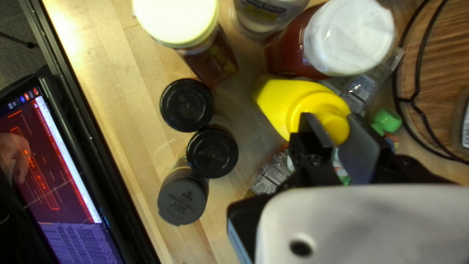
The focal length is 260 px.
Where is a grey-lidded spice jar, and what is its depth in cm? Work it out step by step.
Position in the image: (183, 195)
Edges: (167, 221), (197, 174)
Size in pixels = sqrt((197 - 167)^2 + (221 - 174)^2) = 56 px
Real size: about 4.7 cm
Depth = focal length * real size / size in pixels = 260 * 4.7 / 56 = 21.8 cm
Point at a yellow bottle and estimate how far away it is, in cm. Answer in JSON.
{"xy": [285, 97], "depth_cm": 18.5}
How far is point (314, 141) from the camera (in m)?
0.140
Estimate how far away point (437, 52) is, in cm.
29.2
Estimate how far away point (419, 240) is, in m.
0.067
